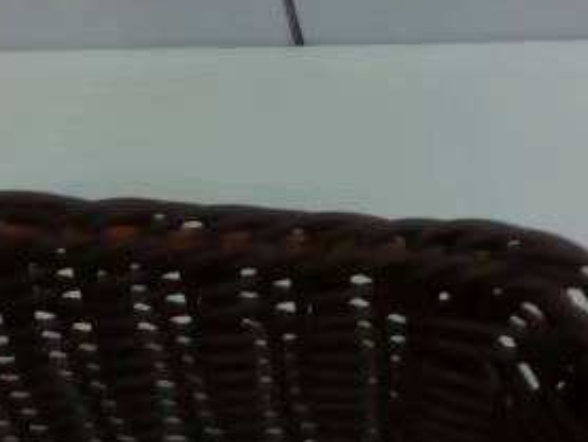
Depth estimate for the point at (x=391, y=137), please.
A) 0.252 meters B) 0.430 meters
B)
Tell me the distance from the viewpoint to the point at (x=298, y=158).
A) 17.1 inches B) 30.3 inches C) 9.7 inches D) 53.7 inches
A)
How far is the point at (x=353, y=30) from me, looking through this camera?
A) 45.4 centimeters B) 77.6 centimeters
A)
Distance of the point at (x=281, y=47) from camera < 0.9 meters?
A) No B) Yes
B)
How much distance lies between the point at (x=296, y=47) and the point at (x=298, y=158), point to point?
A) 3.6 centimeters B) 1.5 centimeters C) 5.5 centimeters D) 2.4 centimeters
C)
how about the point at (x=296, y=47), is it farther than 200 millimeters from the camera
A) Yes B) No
A)
